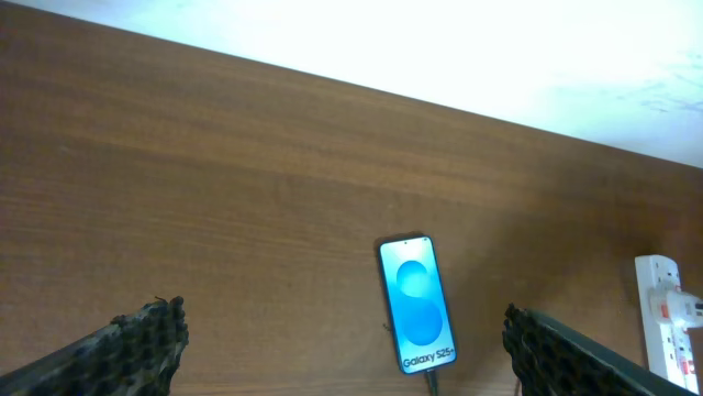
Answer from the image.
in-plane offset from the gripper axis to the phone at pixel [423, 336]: right: 87 mm, down: 271 mm
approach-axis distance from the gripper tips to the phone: 247 mm
